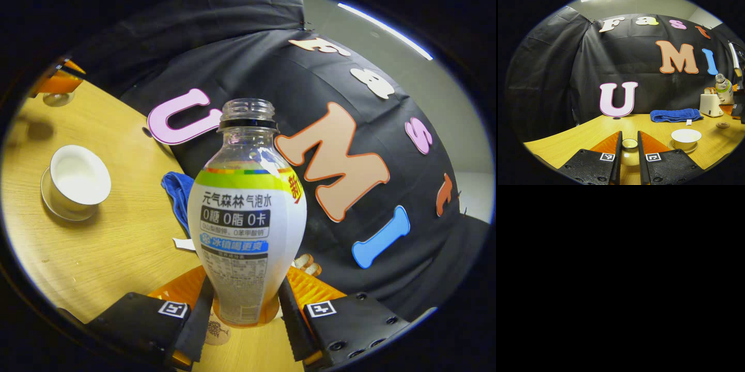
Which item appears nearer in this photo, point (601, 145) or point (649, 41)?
point (601, 145)

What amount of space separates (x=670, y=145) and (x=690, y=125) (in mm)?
237

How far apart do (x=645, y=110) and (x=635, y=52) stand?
550mm

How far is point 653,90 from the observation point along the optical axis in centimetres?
61.2

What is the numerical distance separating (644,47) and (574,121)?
3.038 feet

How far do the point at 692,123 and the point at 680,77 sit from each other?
1.361 feet

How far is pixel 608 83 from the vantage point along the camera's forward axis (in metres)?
0.689

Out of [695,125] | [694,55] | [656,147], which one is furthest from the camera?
[694,55]

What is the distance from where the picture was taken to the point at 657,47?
1.904ft

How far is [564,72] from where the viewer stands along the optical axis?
22.50 inches

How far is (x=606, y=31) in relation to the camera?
737 mm

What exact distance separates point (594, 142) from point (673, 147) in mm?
236

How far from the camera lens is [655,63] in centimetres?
59.0

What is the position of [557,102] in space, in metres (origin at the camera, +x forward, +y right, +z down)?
(0.497, -0.475, 0.082)

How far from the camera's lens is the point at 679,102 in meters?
0.553

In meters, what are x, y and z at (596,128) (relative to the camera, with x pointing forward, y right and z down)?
(0.359, -0.121, 0.189)

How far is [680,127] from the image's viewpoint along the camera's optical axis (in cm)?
29.1

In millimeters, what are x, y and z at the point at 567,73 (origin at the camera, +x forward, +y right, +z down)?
(597, -457, -177)

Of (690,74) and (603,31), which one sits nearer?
(690,74)

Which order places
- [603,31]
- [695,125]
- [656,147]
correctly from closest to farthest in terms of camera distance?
1. [656,147]
2. [695,125]
3. [603,31]

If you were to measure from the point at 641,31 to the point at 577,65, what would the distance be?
68.8 cm

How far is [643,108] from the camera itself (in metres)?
0.639
